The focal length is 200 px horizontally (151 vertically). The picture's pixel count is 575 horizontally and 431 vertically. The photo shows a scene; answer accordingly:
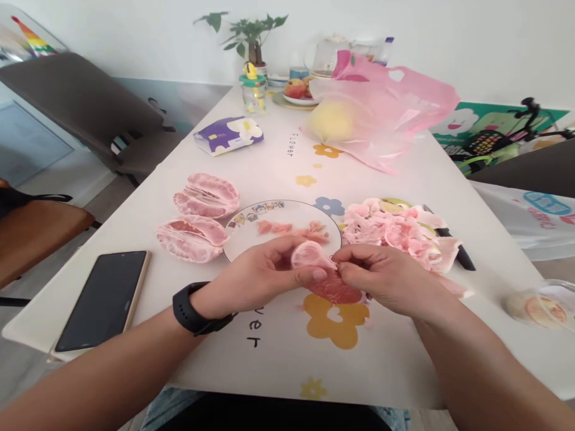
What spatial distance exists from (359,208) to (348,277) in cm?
22.3

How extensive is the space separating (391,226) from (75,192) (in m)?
1.88

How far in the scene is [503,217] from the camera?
0.58 meters

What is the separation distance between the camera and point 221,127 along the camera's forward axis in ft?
1.70

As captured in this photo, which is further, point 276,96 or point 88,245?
point 276,96

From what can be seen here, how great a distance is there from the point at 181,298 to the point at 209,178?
262 millimetres

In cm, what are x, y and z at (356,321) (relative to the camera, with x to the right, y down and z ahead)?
(9.9, 20.2, 28.2)

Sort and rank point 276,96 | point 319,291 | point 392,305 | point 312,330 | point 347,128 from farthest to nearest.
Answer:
point 276,96
point 347,128
point 312,330
point 319,291
point 392,305

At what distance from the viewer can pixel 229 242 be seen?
32.2 cm

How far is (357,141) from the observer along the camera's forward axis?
473 millimetres

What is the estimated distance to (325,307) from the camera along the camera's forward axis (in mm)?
293

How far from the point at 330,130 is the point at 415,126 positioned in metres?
0.20

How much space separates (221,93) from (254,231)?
3.899 ft

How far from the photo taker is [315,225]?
0.37m

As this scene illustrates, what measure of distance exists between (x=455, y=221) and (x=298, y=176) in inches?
14.49

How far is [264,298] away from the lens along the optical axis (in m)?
0.19

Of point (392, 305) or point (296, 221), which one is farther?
point (296, 221)

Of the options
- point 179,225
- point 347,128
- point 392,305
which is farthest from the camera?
point 347,128

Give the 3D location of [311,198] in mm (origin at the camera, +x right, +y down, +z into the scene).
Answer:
(54, -50, 445)

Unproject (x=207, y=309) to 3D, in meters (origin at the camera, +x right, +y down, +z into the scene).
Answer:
(-0.078, 0.122, 0.192)

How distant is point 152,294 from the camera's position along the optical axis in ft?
1.00

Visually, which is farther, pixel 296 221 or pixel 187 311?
pixel 296 221

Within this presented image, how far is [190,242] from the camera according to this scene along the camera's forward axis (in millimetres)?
311
